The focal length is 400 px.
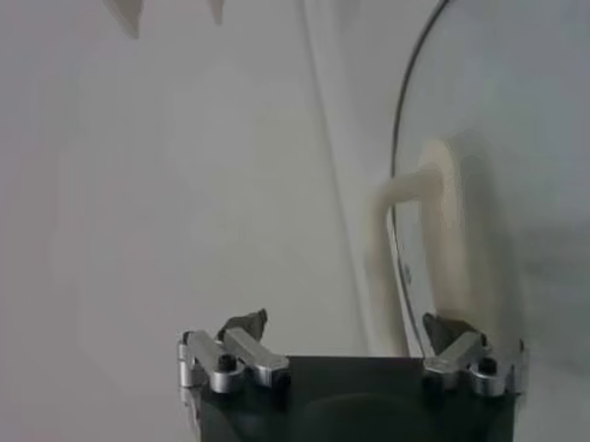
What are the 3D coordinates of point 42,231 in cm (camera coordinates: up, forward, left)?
(-1.4, 55.1, 33.2)

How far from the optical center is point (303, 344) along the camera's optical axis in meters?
0.560

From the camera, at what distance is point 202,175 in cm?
57.8

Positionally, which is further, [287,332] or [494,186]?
[287,332]

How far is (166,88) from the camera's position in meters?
0.589

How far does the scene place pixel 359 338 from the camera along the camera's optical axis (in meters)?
0.564

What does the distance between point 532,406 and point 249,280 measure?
41.0cm

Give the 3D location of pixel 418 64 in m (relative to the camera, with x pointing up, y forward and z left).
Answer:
(0.108, 0.266, -0.086)

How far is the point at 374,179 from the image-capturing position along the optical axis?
0.403 metres

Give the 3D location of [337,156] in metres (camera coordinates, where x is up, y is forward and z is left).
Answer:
(0.087, 0.535, -0.058)

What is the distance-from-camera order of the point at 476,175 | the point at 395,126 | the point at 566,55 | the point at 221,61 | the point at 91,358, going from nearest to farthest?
the point at 566,55 < the point at 476,175 < the point at 395,126 < the point at 91,358 < the point at 221,61

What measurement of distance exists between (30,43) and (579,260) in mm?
696

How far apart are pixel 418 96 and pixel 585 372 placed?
19.6 cm

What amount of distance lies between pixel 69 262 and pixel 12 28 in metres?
0.335

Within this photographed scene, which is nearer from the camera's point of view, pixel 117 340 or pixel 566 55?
pixel 566 55

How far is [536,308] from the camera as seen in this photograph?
0.189 m

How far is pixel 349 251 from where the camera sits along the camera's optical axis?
559mm

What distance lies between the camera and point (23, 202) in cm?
55.4

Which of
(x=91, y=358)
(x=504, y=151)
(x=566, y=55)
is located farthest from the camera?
(x=91, y=358)

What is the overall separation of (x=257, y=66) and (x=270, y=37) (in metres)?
0.049

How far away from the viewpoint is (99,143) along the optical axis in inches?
22.49

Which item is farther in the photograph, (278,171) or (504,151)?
(278,171)

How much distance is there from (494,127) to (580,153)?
0.183 feet
